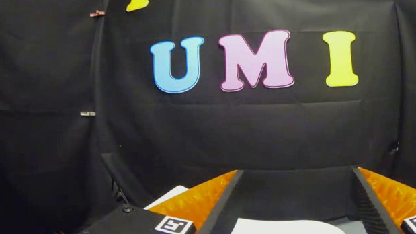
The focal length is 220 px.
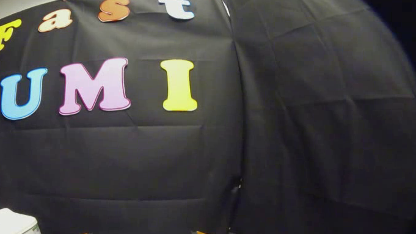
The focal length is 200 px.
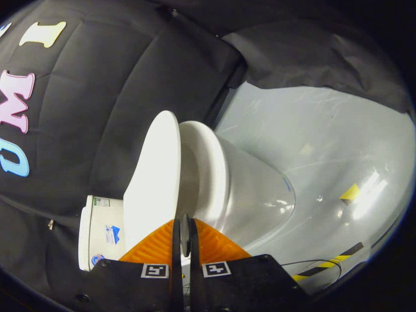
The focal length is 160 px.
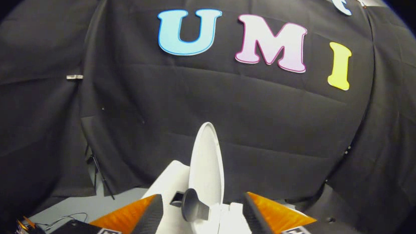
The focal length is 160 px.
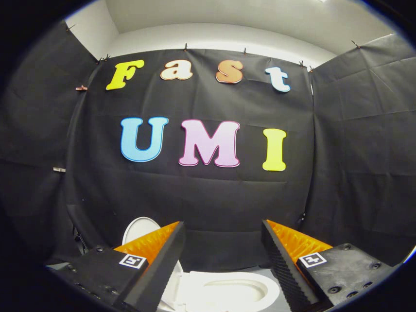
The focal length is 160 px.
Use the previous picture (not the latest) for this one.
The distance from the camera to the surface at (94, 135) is 102 centimeters.
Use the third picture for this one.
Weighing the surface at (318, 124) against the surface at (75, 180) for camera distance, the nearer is the surface at (318, 124).
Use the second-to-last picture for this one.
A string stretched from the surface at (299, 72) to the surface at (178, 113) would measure 73 centimeters.
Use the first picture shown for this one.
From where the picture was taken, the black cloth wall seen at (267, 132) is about 104 centimeters away.
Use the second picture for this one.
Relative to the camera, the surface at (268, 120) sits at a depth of 86 centimeters.
